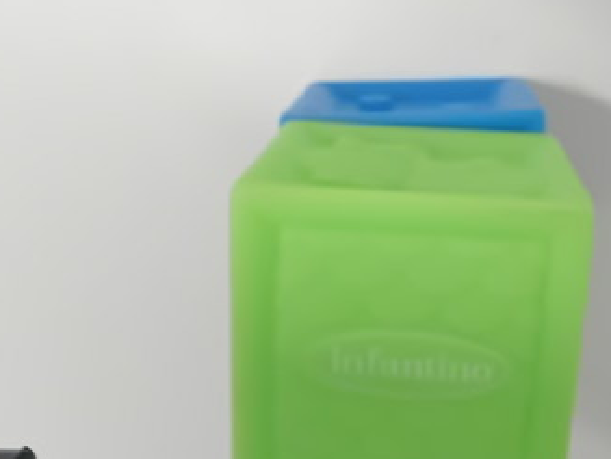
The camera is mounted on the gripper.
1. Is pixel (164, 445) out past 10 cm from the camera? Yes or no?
Yes
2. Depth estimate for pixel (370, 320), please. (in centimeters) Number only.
14.0
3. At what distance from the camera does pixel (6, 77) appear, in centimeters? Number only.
24.8
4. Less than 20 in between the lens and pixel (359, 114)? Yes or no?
Yes
